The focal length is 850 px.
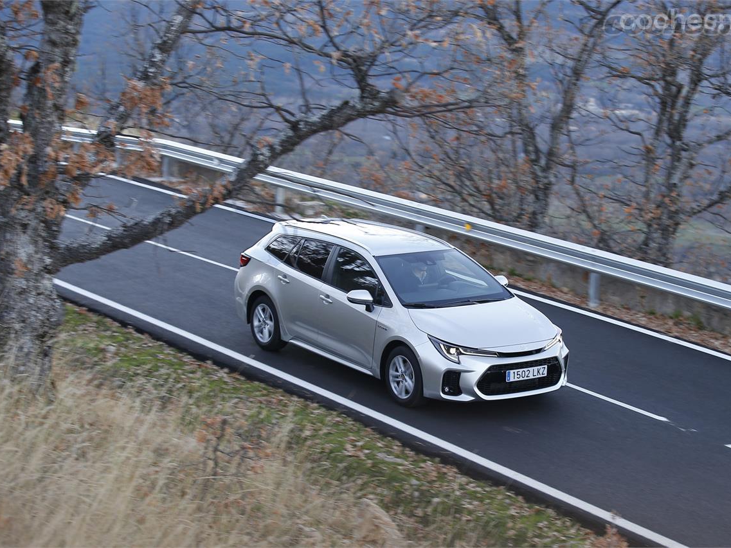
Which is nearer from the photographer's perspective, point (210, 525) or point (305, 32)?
point (210, 525)

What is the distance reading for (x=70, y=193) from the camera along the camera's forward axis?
7.88m

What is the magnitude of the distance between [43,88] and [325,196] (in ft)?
31.5

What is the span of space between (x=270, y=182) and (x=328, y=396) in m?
8.77

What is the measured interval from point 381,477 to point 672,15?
14.4m

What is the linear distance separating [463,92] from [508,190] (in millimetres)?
11494

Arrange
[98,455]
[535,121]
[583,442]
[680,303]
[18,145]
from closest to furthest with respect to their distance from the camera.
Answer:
[98,455] → [18,145] → [583,442] → [680,303] → [535,121]

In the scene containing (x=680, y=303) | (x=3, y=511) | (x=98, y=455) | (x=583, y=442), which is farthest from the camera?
(x=680, y=303)

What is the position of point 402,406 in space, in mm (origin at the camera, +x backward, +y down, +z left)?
(-9366, 1459, -410)

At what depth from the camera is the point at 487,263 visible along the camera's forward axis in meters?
15.3

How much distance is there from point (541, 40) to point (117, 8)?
13654 mm

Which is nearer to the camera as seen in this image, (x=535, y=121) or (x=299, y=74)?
(x=299, y=74)

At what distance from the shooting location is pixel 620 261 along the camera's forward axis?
13.3m

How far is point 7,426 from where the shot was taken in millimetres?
5736

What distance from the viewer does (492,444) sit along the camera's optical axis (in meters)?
8.57

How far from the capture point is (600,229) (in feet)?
65.7

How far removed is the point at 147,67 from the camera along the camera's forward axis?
8.71 meters

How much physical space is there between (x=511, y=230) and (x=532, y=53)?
4926mm

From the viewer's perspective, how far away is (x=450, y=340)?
29.0ft

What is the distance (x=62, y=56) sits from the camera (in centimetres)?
784

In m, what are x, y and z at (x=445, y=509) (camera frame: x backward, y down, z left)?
(-7.30, 2.02, -0.68)

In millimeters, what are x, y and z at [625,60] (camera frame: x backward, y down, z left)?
(-19256, -4831, -5874)

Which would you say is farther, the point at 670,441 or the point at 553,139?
the point at 553,139
